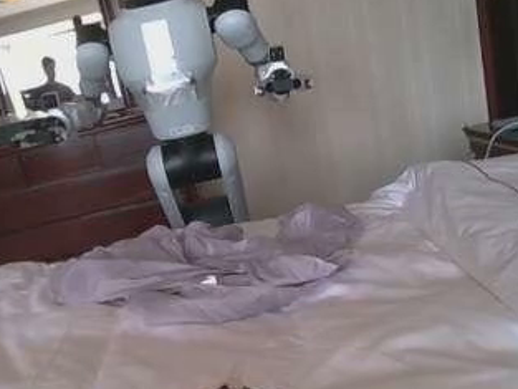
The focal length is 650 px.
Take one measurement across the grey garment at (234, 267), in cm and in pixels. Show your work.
True size: about 57.9 cm
Opposite edges: (49, 296), (344, 251)
Size in the image = sqrt((344 - 49)^2 + (296 - 251)^2) = 298 px
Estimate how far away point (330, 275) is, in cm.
102.1
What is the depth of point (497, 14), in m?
3.162
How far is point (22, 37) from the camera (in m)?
3.292
